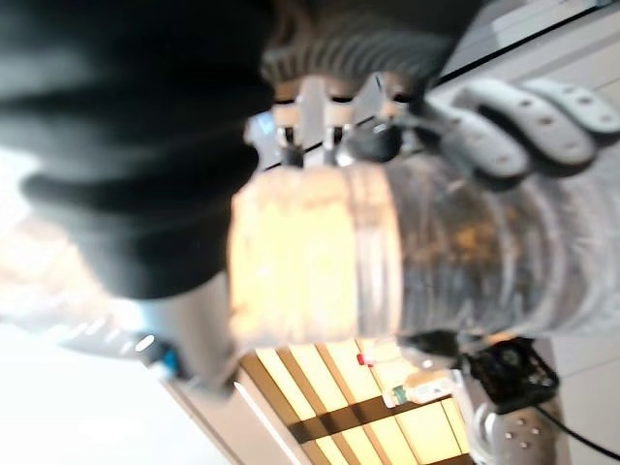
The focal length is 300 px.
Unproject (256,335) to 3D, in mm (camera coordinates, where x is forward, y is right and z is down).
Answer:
(103, -13, 30)

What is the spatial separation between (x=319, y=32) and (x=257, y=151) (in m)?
0.027

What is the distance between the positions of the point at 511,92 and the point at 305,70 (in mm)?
87

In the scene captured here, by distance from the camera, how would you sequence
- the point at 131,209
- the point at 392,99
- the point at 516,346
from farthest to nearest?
the point at 516,346
the point at 392,99
the point at 131,209

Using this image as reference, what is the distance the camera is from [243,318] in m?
0.100

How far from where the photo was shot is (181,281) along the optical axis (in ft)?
0.233

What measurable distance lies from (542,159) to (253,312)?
0.339 feet

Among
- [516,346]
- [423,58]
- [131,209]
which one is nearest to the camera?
[131,209]

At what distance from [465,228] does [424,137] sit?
3.8 cm

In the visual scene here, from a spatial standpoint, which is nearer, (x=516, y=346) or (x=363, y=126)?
(x=363, y=126)

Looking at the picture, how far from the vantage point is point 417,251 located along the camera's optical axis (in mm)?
95

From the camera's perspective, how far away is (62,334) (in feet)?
0.361

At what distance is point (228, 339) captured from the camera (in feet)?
0.320

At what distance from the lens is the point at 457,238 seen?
9.5 cm

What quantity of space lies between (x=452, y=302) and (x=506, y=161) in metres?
0.047

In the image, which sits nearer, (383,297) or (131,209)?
(131,209)

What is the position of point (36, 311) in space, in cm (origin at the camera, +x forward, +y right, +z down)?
(10.9, -9.2, 2.3)

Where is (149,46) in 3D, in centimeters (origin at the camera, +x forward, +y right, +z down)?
(4.2, -2.0, -2.8)

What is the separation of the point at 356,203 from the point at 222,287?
4.9cm

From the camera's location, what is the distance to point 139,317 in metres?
0.076

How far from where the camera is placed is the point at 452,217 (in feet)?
0.315

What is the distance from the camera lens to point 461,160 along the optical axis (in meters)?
0.100

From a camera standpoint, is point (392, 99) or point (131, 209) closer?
point (131, 209)
